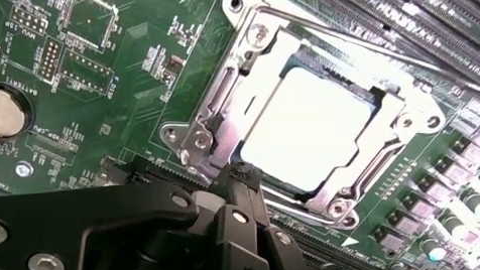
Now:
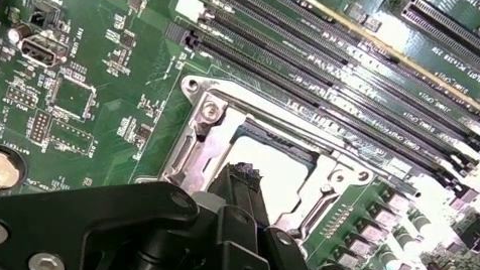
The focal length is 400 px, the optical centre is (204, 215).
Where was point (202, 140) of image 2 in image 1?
[245, 74]
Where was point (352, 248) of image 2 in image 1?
[414, 210]
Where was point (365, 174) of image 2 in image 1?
[436, 120]
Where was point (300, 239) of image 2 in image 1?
[353, 200]
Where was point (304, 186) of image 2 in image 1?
[363, 133]
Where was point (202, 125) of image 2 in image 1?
[246, 54]
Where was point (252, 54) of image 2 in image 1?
out of view
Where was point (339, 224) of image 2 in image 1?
[398, 182]
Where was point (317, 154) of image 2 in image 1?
[382, 93]
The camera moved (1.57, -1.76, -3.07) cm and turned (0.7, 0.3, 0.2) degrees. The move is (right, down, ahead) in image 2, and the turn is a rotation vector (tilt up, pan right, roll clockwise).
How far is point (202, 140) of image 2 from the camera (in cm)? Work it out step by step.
Same point in image 1: (245, 74)
Lens distortion: small
Corrected for the turn = (245, 74) rotated by (-0.7, -0.3, -0.2) degrees = (242, 79)
Parallax in y = 79 - 140 = -61 px
Pixels from centre = 79 - 215 = -136 px
Depth = (focal length * move down - pixels from centre * move ahead) / parallax = (400 * (-1.76) - (-136) * (-3.07)) / (-61) = (-704 - 417.52) / (-61) = -1121.52 / (-61) = 18.4 cm
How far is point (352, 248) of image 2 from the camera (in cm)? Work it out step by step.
Same point in image 1: (414, 210)
Lens distortion: small
Corrected for the turn = (414, 210) rotated by (-0.7, -0.3, -0.2) degrees = (411, 214)
Parallax in x = 411 - 352 = 59 px
Pixels from centre = 411 - 204 = 207 px
Depth = (focal length * move right - pixels from centre * move ahead) / parallax = (400 * 1.57 - 207 * (-3.07)) / 59 = (628 - (-635.49)) / 59 = 1263.49 / 59 = 21.4 cm
